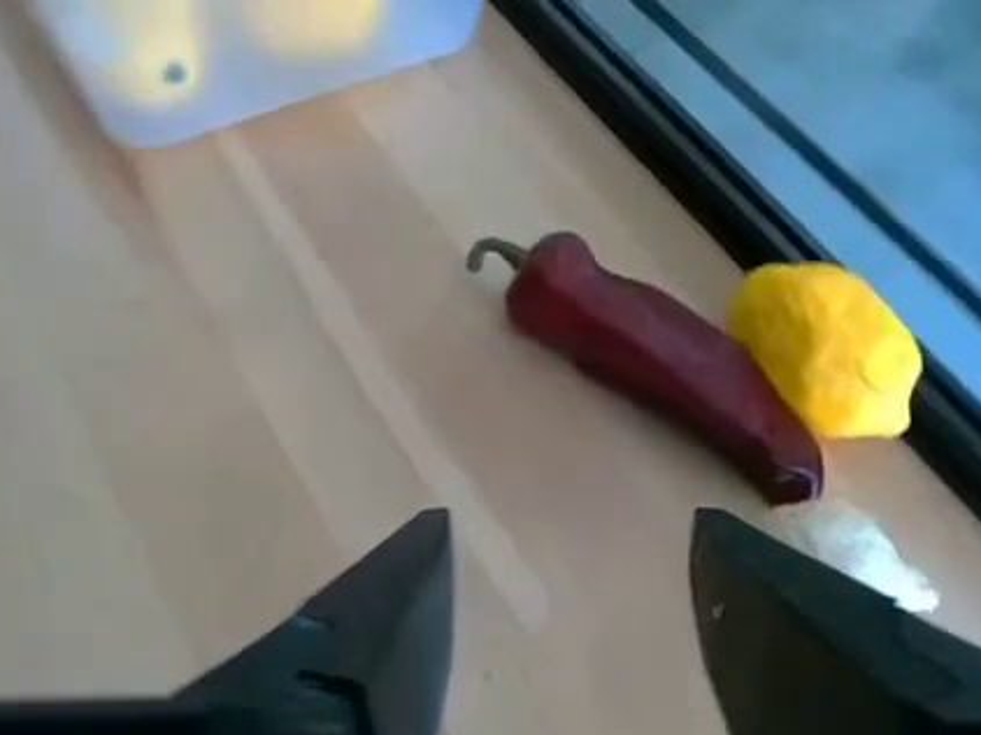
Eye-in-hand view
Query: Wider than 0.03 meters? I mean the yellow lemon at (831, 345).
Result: Yep
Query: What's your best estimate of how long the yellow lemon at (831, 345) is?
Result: 0.071 meters
